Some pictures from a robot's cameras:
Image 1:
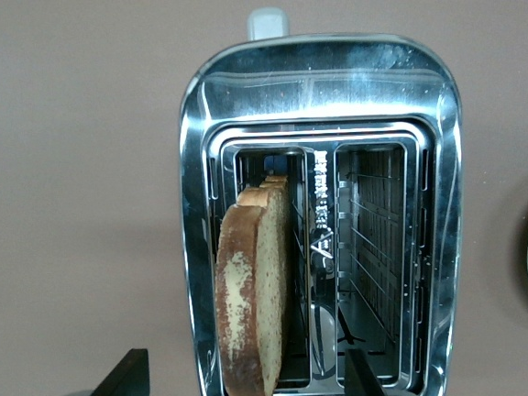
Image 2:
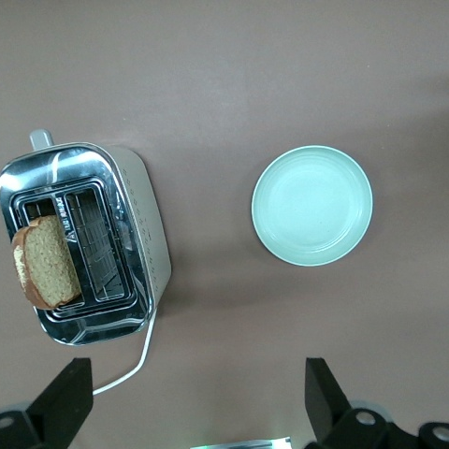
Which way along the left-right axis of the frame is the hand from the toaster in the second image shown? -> right
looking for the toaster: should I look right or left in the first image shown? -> right
